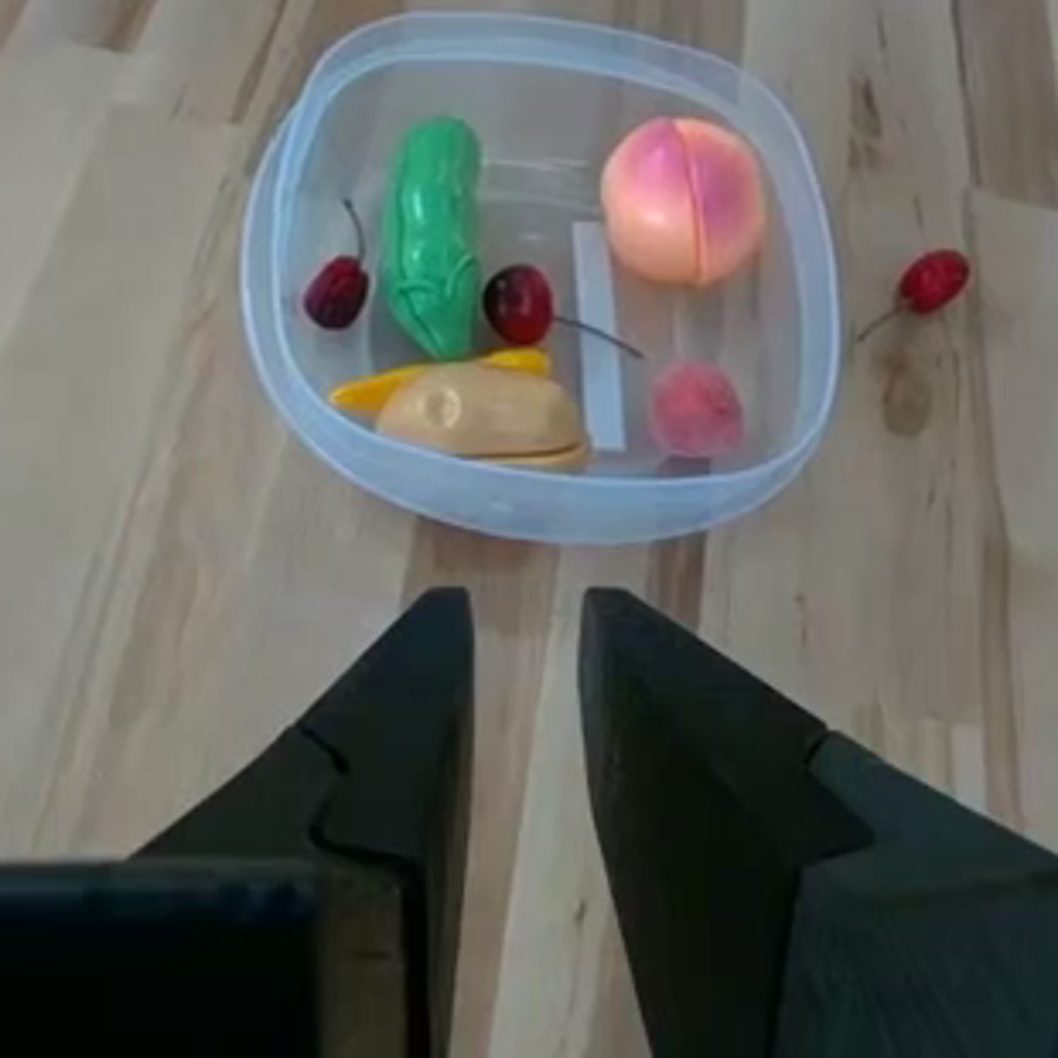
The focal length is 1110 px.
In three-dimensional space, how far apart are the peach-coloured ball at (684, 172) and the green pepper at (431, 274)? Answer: about 84 millimetres
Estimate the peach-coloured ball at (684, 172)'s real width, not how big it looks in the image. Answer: about 51 millimetres
